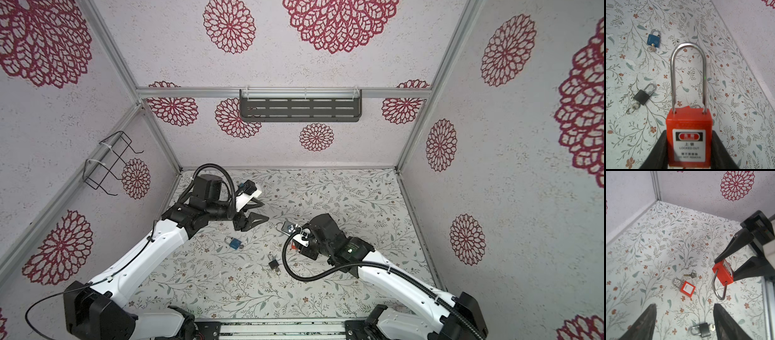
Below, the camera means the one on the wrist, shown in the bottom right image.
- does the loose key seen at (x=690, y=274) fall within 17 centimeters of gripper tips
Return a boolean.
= False
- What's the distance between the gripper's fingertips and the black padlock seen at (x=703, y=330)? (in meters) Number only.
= 0.256
